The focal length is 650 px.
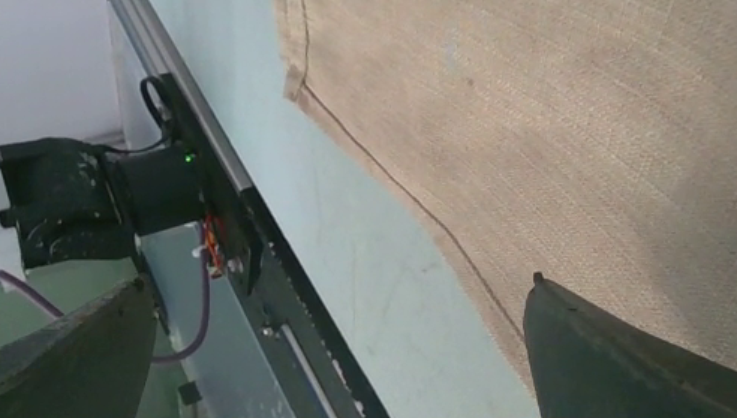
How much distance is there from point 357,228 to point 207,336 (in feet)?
1.460

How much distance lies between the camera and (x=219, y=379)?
0.719 meters

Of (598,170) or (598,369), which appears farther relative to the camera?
(598,170)

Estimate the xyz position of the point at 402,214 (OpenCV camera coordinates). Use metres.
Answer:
(0.014, 0.003, 0.274)

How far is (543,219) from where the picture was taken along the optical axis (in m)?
0.197

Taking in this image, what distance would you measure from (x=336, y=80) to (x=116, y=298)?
183mm

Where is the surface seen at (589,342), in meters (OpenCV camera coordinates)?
(0.037, 0.023, 0.111)

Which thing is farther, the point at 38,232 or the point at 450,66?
the point at 38,232

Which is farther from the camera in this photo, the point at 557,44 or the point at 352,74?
the point at 352,74

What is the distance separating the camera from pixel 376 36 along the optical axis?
0.810 feet

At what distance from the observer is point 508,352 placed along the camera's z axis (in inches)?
9.13

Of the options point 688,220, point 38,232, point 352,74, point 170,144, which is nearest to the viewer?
point 688,220

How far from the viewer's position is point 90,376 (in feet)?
0.352

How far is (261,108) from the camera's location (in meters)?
0.384

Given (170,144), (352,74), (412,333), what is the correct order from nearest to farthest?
(352,74), (412,333), (170,144)

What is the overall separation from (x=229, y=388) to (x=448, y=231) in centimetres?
51.5

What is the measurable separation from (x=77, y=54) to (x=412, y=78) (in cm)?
62.2

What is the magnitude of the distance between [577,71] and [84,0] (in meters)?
0.660

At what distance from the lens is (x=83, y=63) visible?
739mm

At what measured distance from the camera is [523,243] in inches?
8.17

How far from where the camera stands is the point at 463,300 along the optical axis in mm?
251

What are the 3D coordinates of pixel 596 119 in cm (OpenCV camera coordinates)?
(5.9, -2.3, 16.9)

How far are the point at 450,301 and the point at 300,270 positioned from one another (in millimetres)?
176
